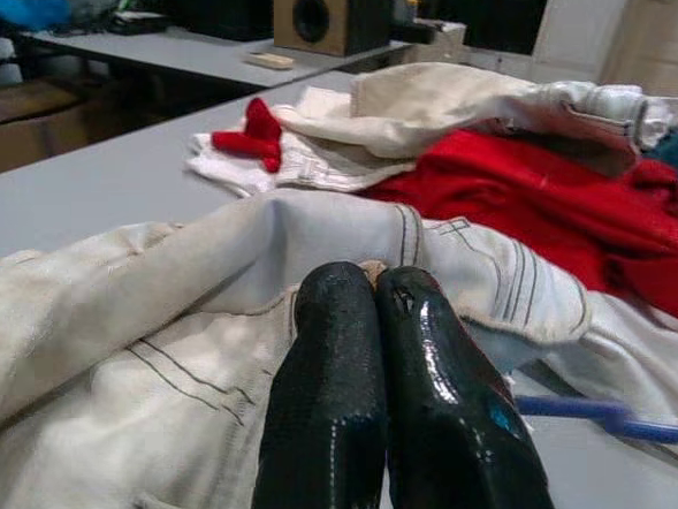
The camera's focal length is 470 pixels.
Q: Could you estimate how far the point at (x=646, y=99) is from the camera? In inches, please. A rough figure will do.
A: 13
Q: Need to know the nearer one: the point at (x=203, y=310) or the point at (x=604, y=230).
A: point at (x=203, y=310)
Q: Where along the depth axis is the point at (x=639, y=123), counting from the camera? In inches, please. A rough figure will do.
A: 13
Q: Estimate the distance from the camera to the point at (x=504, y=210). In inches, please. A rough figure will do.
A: 13
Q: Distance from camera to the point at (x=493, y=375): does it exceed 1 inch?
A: Yes.
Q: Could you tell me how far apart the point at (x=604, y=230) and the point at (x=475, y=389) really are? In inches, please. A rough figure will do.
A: 12
